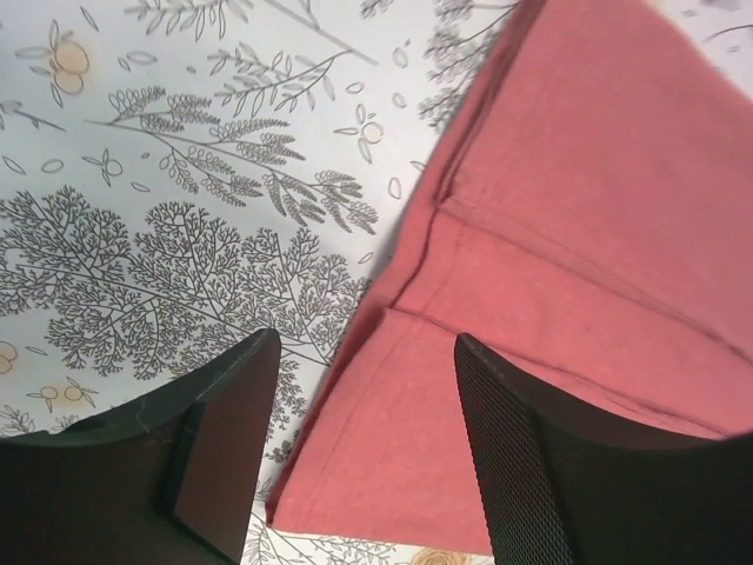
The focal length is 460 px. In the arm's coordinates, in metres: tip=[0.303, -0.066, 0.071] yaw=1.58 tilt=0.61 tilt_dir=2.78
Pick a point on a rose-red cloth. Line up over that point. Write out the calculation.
Rose-red cloth: at (584, 241)
Spot straight below the gripper: (333, 290)
Offset right in the picture ≈ 0.120 m
Offset up in the picture ≈ 0.016 m
Picture right, in the arm's axes = (cos(yaw), sin(yaw)) = (cos(1.58), sin(1.58)) = (-0.009, 1.000)
Picture up, in the arm's axes = (-sin(yaw), cos(yaw)) = (-1.000, -0.009)
Move = offset right · picture right + offset up · picture up = 0.120 · (-0.009, 1.000) + 0.016 · (-1.000, -0.009) = (-0.017, 0.120) m
Goal = tip + move = (0.303, -0.066) + (-0.017, 0.120) = (0.286, 0.054) m
Distance to move = √((-0.017)² + 0.120²) = 0.121 m
Already lined up (within 0.02 m)? 0.121 ≥ 0.02, so no
